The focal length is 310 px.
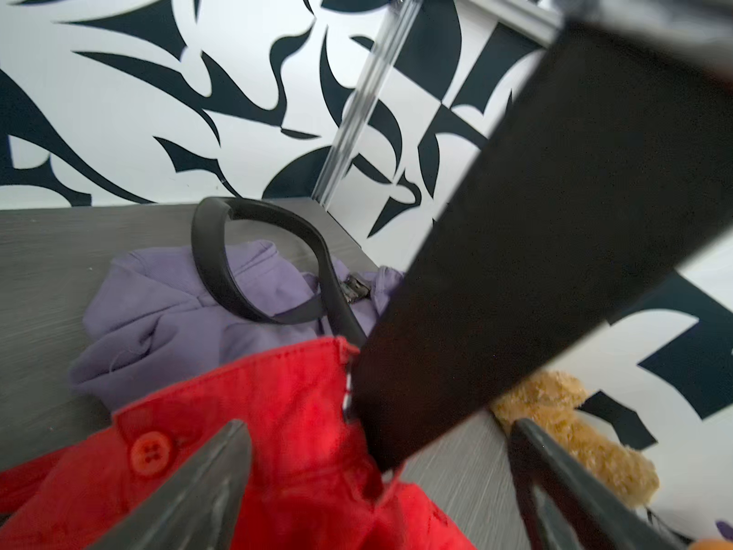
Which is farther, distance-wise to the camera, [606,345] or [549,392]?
[606,345]

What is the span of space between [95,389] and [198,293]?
0.099 m

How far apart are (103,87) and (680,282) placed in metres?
0.763

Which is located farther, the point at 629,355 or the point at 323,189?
the point at 323,189

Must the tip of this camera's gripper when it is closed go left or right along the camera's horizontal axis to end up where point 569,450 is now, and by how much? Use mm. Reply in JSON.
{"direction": "right", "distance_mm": 272}

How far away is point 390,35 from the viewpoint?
55.8cm

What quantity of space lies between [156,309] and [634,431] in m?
0.672

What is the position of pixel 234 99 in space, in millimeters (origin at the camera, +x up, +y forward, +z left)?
(251, 464, 200)

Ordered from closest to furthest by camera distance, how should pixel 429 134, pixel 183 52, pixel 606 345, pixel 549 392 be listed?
pixel 183 52, pixel 549 392, pixel 606 345, pixel 429 134

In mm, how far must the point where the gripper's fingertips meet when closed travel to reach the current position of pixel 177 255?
292

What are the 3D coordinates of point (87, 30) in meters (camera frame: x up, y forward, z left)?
(0.235, 0.316, 0.288)

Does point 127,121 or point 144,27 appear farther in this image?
point 127,121

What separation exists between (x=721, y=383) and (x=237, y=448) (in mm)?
615

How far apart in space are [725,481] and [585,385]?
0.193 meters

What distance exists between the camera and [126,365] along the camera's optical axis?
0.814 ft

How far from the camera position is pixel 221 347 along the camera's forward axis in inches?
11.25

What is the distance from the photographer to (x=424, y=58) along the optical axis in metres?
0.553

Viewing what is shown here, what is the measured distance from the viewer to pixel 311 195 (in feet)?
2.396

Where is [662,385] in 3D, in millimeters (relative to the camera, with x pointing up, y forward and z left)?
(-152, 447, -436)

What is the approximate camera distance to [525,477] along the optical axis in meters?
0.086

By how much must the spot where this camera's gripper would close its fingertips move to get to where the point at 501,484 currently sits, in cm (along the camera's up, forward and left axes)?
(-20.9, 31.2, -17.6)

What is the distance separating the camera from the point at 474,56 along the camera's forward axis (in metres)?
0.506

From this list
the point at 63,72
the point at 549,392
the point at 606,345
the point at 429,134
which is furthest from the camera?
the point at 429,134

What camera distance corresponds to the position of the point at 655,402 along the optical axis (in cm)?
45.7

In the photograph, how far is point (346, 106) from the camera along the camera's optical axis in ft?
2.041

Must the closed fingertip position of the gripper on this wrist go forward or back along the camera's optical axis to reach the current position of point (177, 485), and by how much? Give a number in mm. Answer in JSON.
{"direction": "back", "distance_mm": 27}

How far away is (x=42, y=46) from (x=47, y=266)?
0.203 m
